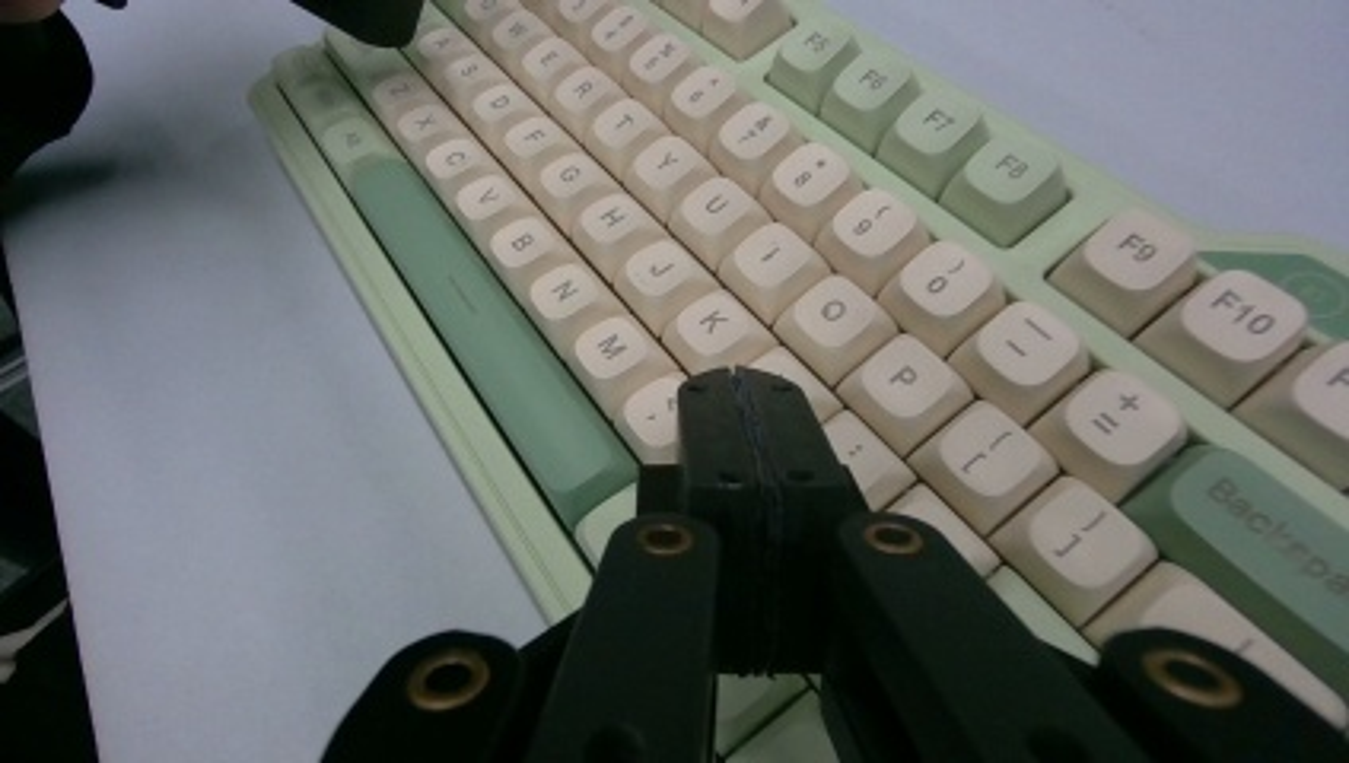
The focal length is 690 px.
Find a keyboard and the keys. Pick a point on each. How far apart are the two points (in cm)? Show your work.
Keyboard: at (959, 192), depth ≈ 14.1 cm
Keys: at (723, 335), depth ≈ 13.7 cm
Offset in the image plane ≈ 5.7 cm
Depth offset = 14.1 - 13.7 = 0.4 cm
Straight-line distance = √(offset in the image plane² + depth offset²) = √(5.7² + 0.4²) = 5.7 cm
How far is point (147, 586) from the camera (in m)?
0.163
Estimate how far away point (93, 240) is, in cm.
22.9
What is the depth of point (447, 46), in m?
0.203
